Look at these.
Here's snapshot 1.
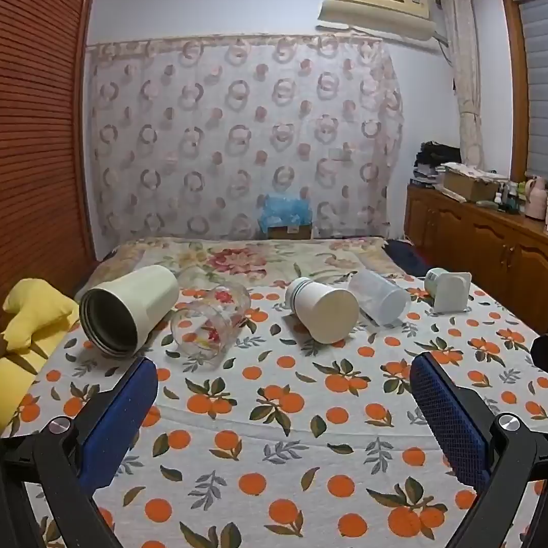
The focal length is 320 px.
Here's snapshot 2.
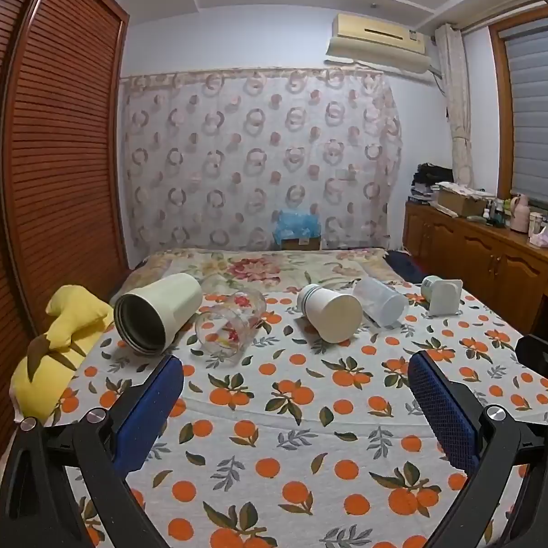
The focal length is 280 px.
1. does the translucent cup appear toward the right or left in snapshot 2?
right
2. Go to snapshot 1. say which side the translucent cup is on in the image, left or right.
right
